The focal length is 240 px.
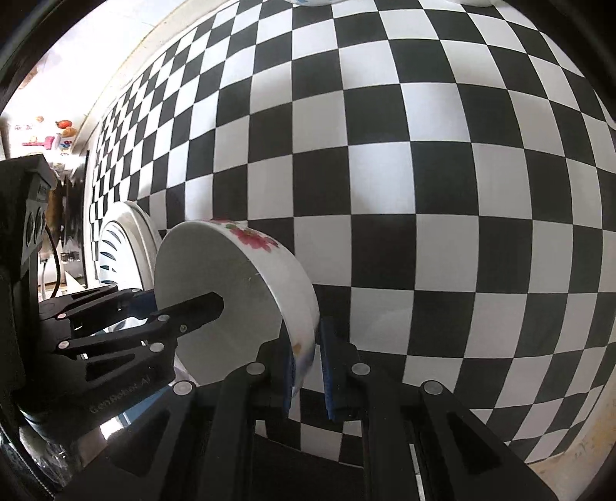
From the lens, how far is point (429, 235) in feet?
0.401

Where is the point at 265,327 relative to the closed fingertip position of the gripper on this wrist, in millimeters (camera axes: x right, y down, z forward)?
(-32, 13, 41)

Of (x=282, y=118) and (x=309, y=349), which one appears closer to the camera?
(x=309, y=349)

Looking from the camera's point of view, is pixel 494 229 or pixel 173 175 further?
pixel 173 175

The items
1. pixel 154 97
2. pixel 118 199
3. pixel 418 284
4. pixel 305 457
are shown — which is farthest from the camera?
pixel 118 199

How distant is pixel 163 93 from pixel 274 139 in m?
0.230

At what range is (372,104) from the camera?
0.124 metres

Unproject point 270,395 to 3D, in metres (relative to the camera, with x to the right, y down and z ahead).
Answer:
(-0.012, 0.044, 0.069)

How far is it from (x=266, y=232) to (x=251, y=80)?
13.8 cm

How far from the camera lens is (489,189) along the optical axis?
10.2 cm

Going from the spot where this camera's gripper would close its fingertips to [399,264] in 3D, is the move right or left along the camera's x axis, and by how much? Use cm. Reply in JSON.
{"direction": "right", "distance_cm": 5.4}

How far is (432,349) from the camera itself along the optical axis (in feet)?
0.417

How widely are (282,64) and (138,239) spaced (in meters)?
0.201

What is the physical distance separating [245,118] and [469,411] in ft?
0.738

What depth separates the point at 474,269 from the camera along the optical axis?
4.42 inches

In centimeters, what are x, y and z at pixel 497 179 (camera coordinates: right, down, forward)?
(11.1, -4.8, 9.9)

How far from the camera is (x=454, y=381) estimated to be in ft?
0.397

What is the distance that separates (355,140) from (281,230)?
0.078m

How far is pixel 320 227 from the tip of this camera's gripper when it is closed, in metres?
0.062

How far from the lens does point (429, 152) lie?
115 mm

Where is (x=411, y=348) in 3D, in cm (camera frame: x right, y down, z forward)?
(6.7, 5.5, 13.3)

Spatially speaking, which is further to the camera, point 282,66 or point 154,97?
point 154,97

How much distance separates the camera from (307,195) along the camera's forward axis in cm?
15.1

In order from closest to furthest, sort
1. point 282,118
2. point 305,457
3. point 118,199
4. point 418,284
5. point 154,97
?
point 418,284 → point 282,118 → point 305,457 → point 154,97 → point 118,199

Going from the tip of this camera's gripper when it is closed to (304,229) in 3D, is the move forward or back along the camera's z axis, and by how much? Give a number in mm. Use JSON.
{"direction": "forward", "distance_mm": 26}

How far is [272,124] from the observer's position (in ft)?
0.511

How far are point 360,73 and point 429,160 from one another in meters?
0.079
